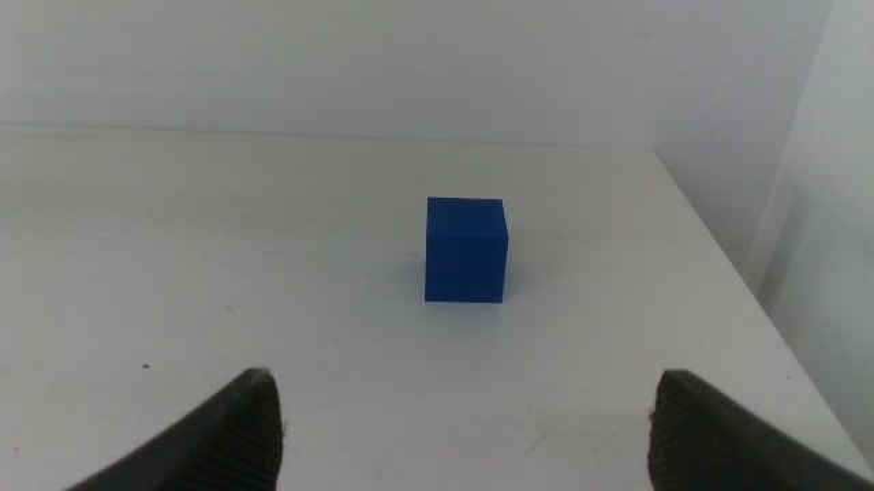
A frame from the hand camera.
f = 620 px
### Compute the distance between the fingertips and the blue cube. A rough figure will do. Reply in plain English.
From the end effector fingertips to the blue cube it is 26cm.

